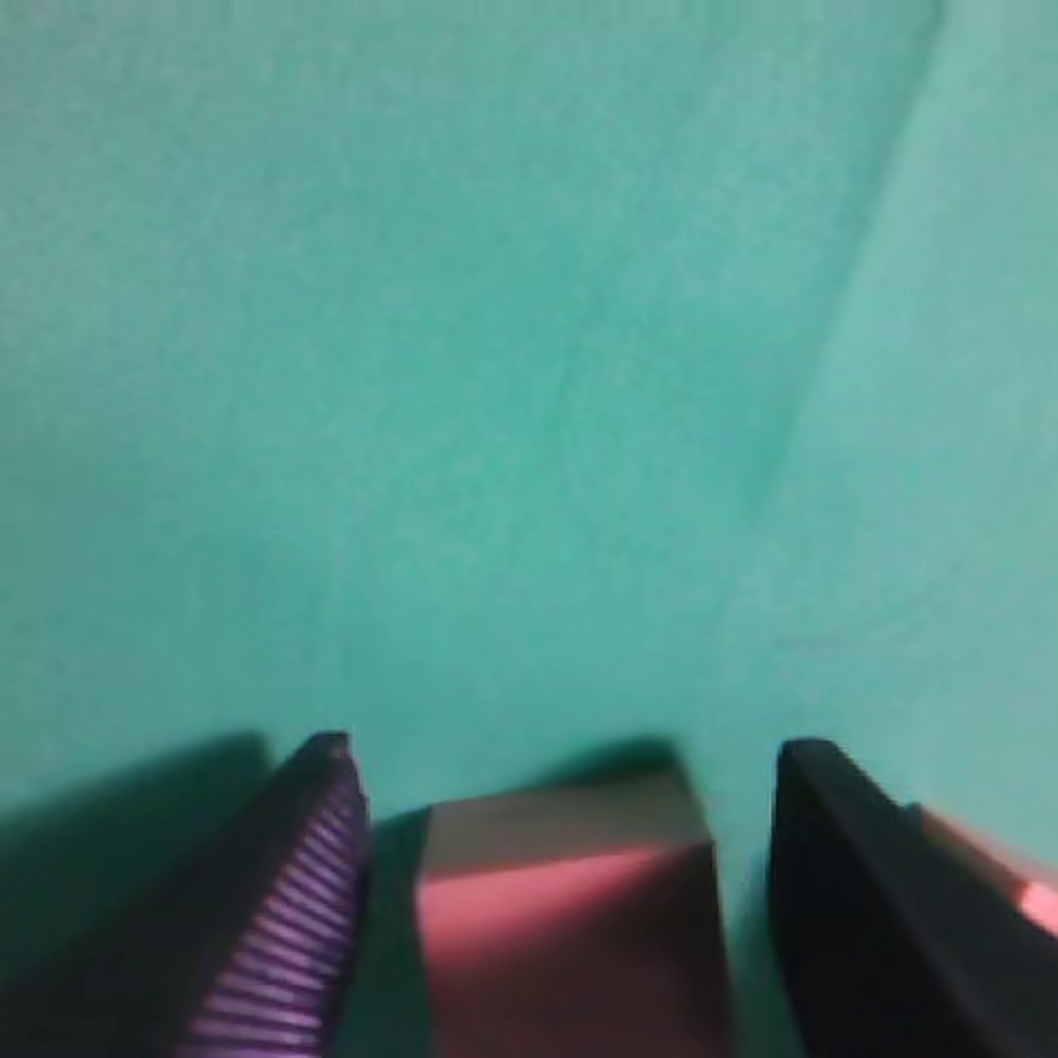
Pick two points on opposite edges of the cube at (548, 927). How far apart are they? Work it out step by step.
Real size: about 3.0 cm
Edge pixels: (420, 939), (720, 911)
Size in pixels = sqrt((720 - 420)^2 + (939 - 911)^2) = 301 px
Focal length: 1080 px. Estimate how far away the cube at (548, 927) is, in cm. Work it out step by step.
Depth = focal length * real size / size in pixels = 1080 * 3.0 / 301 = 10.8 cm
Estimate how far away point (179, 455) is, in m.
0.14
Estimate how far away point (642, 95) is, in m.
0.14
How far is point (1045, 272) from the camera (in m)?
0.14
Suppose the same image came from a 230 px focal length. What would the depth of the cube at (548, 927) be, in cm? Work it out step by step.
Depth = focal length * real size / size in pixels = 230 * 3.0 / 301 = 2.3 cm
